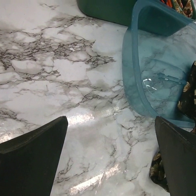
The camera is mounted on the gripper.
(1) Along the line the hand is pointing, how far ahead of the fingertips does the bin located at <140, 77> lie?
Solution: About 103 mm along the axis.
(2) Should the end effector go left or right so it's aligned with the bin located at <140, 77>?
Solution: Confirmed: right.
